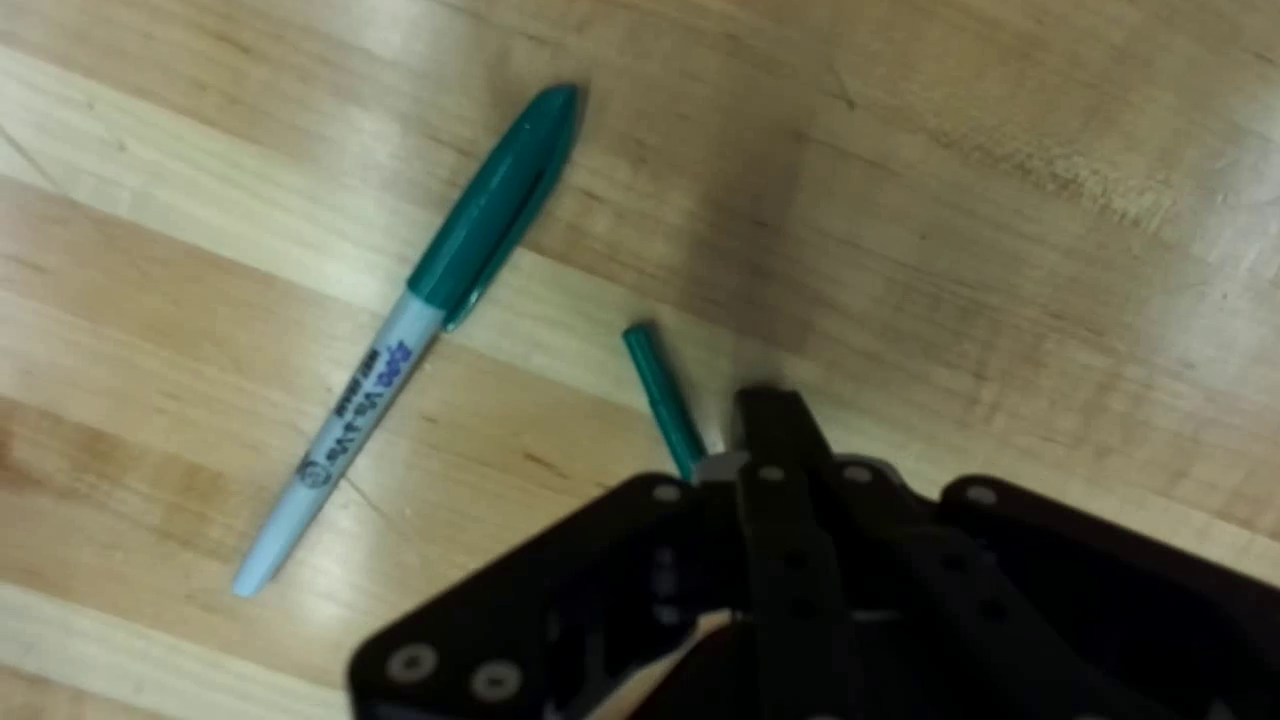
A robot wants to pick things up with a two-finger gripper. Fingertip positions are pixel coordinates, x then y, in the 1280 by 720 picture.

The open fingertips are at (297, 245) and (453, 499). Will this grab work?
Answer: Yes

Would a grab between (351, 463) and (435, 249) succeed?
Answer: No

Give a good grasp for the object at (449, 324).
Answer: [[330, 321], [451, 401]]

